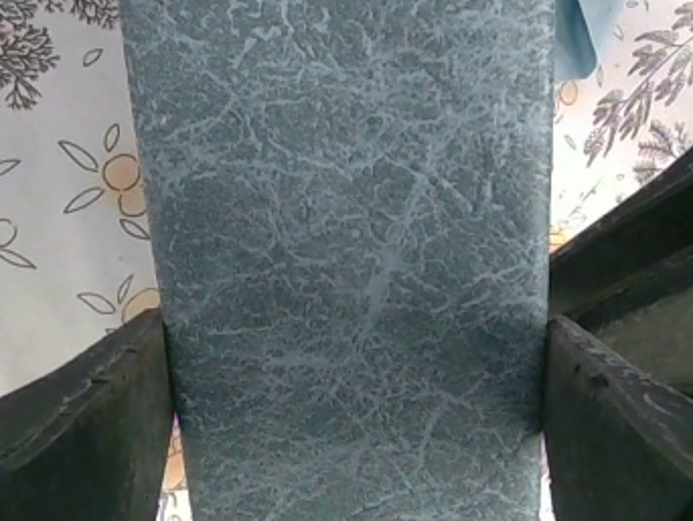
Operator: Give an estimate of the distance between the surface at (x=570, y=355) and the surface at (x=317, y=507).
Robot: Approximately 5.5 cm.
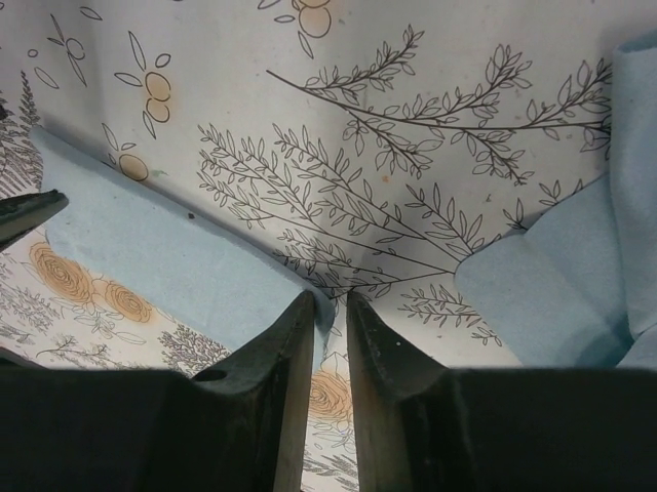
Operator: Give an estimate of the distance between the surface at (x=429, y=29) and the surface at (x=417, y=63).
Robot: Approximately 0.8 cm.
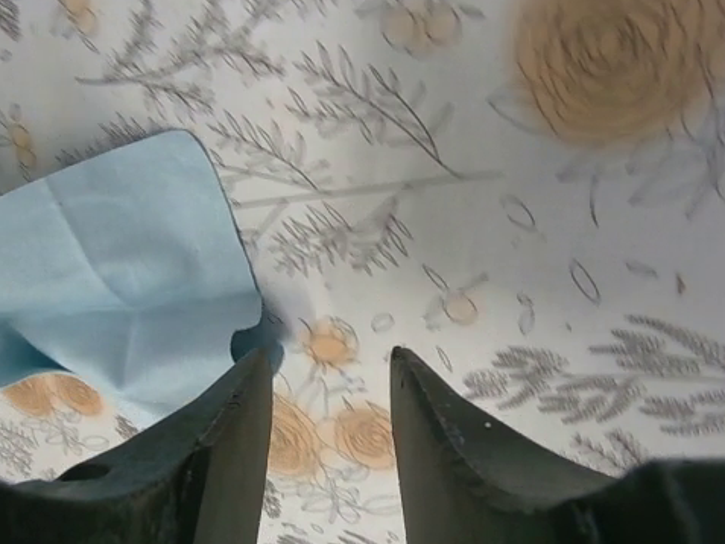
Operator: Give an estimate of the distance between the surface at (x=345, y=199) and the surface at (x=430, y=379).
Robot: Approximately 7.0 cm.
